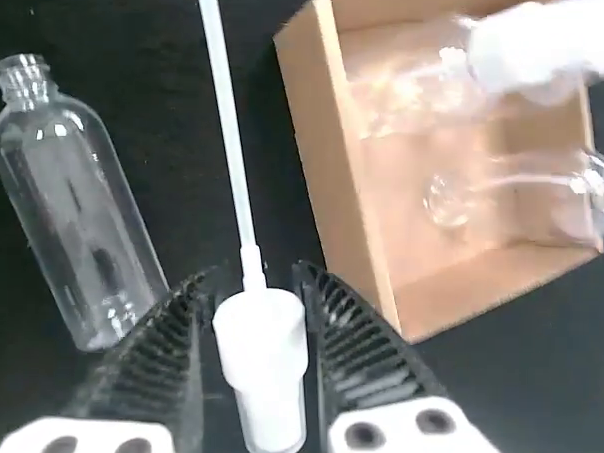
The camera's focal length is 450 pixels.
[request] Could you estimate how far pixel <532, 199> is from the camera?
[reply] 28.7 centimetres, roughly.
[request] Could you estimate how far pixel <69, 76> is from the camera?
[reply] 19.4 centimetres, roughly.
[request] Could you estimate how far pixel <445, 5> is from the camera?
[reply] 25.2 centimetres, roughly.
[request] Could you estimate how far pixel <200, 323> is from the camera?
[reply] 11.2 centimetres, roughly.
[request] Could you estimate how far pixel <250, 92> is from the camera?
[reply] 22.8 centimetres, roughly.
[request] Could you estimate how far pixel <167, 154> is from the camera?
[reply] 21.2 centimetres, roughly.
